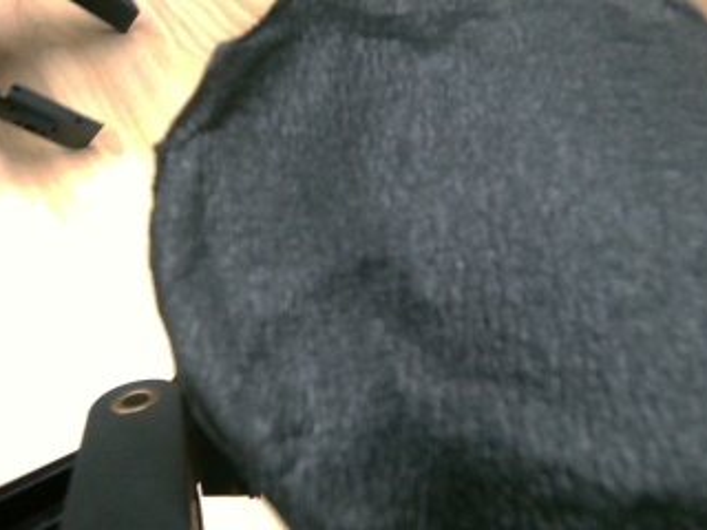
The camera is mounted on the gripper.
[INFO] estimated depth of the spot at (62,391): 9.3 in
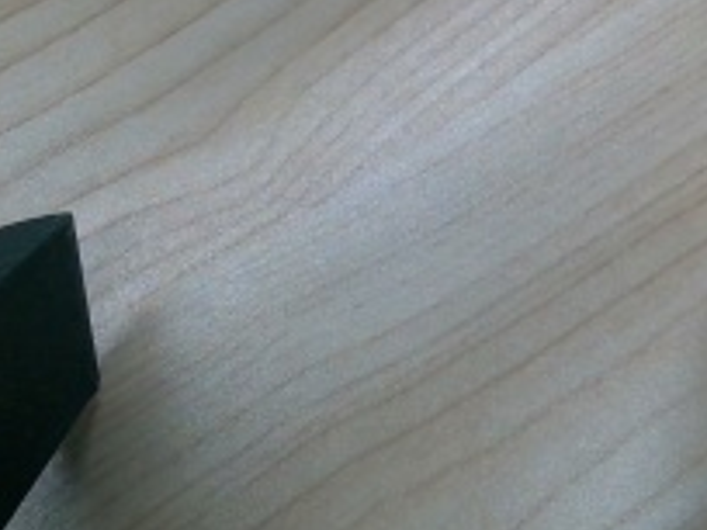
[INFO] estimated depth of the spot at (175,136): 5.8 in
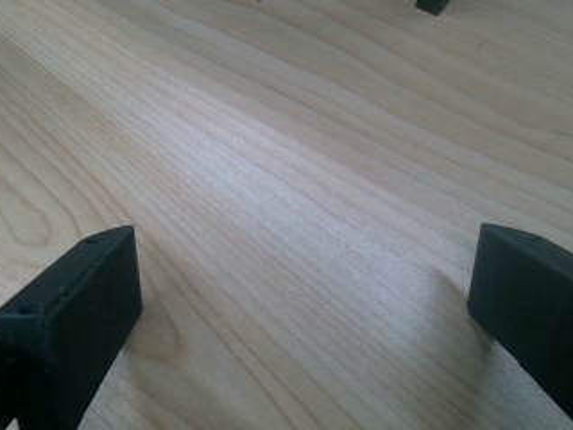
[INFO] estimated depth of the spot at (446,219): 4.7 in
